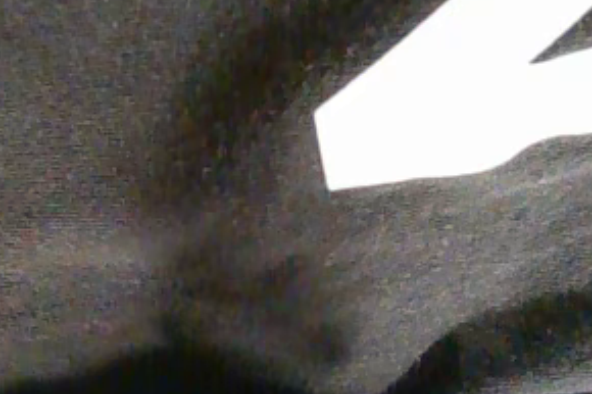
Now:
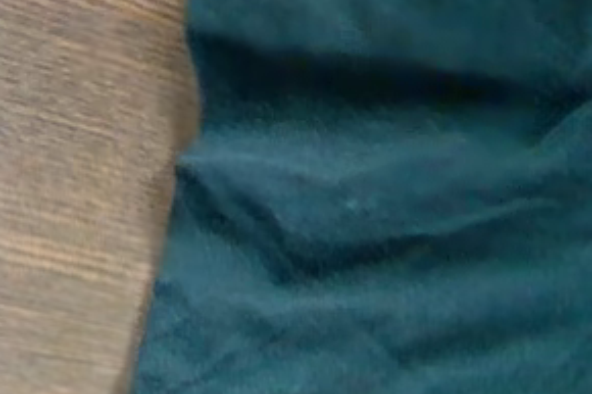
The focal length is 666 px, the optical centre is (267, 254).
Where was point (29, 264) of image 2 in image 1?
out of view
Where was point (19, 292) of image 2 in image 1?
out of view
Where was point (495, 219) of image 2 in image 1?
out of view
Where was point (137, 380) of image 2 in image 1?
out of view
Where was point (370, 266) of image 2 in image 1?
out of view
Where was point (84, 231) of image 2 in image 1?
out of view
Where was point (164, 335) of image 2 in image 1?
out of view
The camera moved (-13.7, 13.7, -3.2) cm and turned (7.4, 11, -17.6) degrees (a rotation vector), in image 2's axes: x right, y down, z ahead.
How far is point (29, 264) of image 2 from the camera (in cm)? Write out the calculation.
In image 1: out of view, so can't triangulate
Depth by eye: about 17.9 cm
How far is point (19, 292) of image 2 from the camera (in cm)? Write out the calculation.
In image 1: out of view, so can't triangulate
Depth by eye: about 18.2 cm
